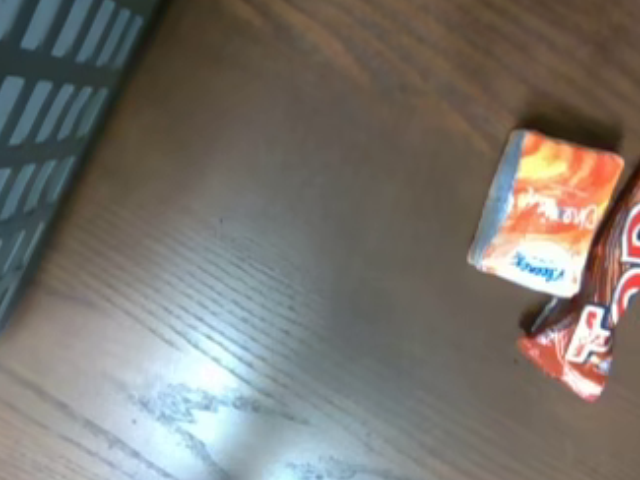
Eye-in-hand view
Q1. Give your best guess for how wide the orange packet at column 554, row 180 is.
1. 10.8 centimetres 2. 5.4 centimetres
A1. 2. 5.4 centimetres

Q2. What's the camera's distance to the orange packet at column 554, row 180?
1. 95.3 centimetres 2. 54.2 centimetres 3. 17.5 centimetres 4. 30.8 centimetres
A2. 4. 30.8 centimetres

